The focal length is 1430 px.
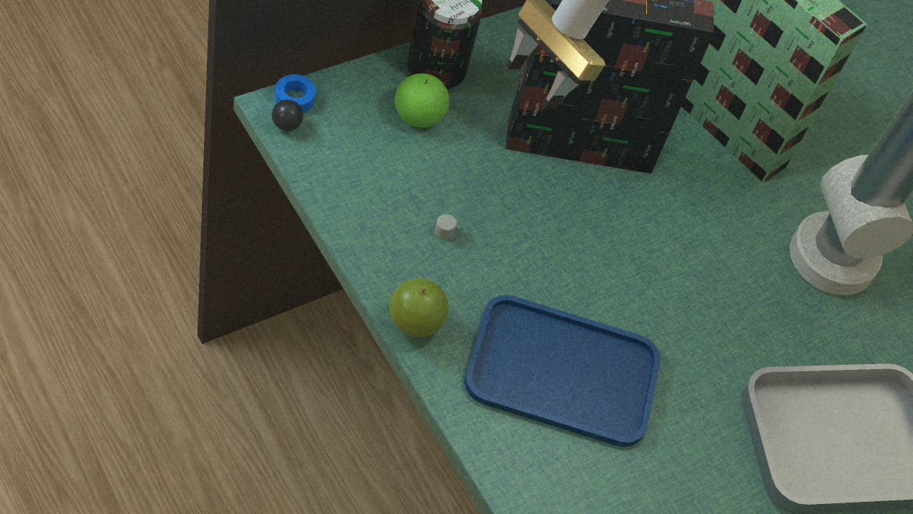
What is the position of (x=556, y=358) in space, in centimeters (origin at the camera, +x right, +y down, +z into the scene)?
(12.6, 12.8, 180.7)

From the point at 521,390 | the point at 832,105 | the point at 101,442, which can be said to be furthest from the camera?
the point at 101,442

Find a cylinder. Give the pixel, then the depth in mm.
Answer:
(445, 226), 1871 mm

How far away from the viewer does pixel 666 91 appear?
1873 millimetres

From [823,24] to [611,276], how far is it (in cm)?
42.1

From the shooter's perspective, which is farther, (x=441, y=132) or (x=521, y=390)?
(x=441, y=132)

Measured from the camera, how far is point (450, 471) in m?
2.50

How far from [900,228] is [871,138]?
322 mm

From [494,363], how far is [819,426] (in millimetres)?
422

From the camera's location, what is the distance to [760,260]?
6.417 ft

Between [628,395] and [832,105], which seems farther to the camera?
[832,105]

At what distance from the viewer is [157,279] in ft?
8.62

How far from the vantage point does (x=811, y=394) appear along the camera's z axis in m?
1.84

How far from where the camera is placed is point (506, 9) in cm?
223.7

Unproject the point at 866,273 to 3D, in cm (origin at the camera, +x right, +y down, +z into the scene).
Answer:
(55.3, 2.3, 192.8)

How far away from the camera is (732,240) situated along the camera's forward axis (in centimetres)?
196.9

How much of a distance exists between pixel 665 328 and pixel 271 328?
0.96m

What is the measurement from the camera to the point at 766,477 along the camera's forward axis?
1.75m
